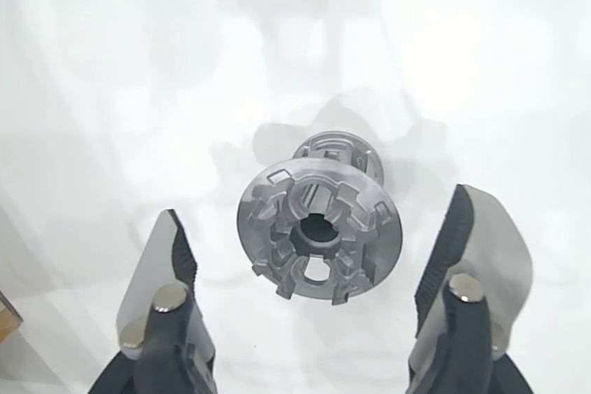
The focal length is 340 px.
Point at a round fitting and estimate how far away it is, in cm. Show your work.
Pixel: (318, 222)
Endpoints: (251, 260), (383, 190)
Span in pixels = sqrt((383 - 251)**2 + (260 - 190)**2) = 149 px
True span ~ 4.8 cm
Distance = focal length * true span / span in pixels = 340 * 4.8 / 149 = 11.0 cm
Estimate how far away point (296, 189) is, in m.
0.101
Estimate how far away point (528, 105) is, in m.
0.135
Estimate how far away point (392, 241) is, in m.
0.102
